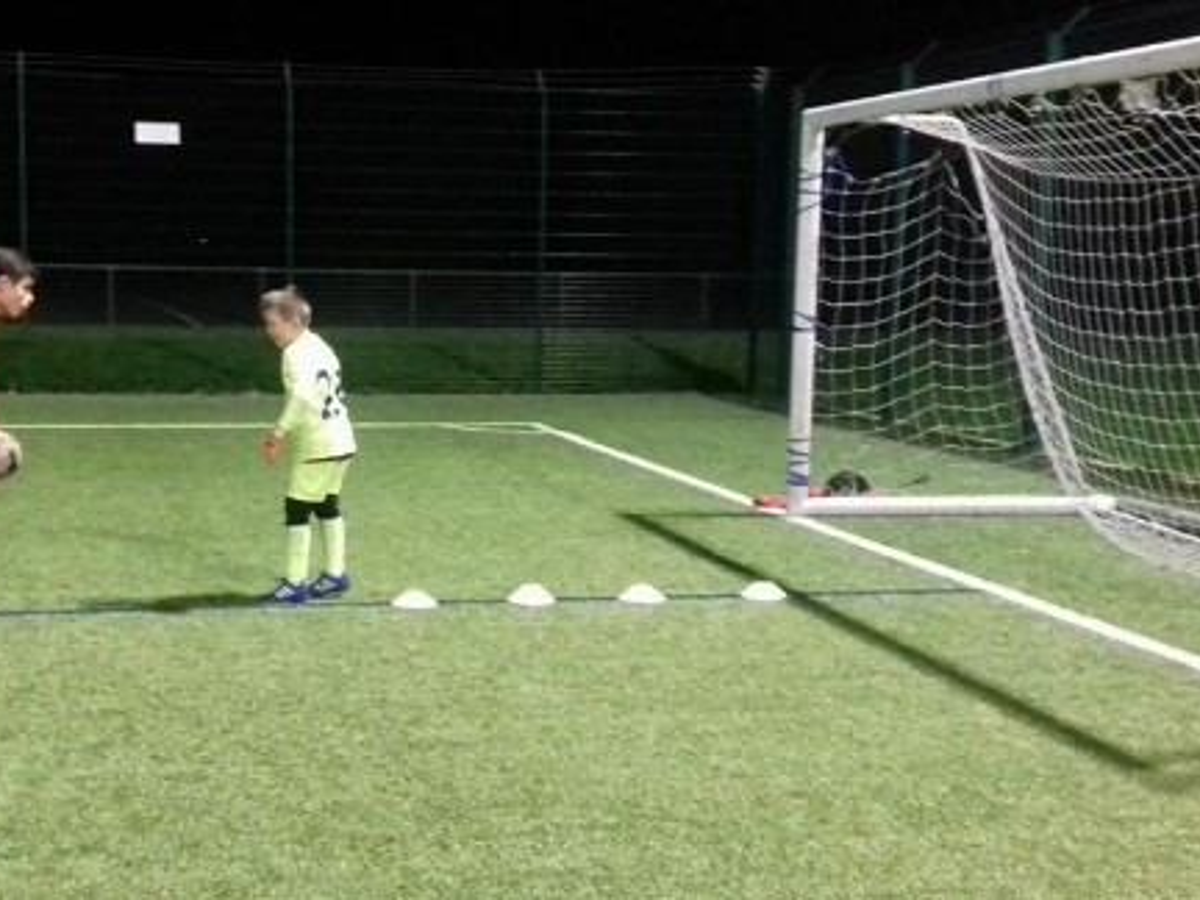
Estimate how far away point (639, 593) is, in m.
8.195
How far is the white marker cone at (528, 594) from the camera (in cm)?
812.5
